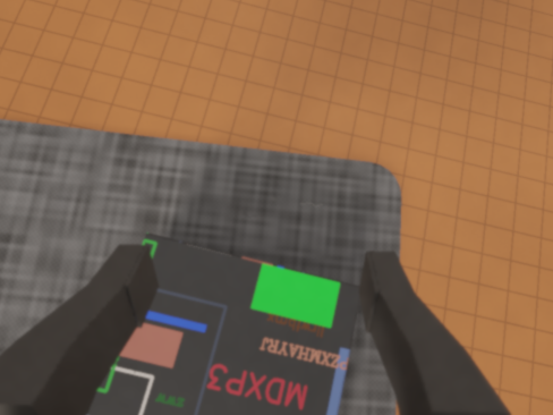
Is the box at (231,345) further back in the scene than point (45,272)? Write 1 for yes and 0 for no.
0
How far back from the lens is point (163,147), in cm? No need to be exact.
approximately 19 centimeters
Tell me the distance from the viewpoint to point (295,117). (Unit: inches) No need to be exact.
approximately 8 inches
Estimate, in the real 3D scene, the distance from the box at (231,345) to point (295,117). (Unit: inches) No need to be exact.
approximately 5 inches
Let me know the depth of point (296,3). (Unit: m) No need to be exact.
approximately 0.21 meters
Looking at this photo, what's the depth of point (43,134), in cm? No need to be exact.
approximately 19 centimeters
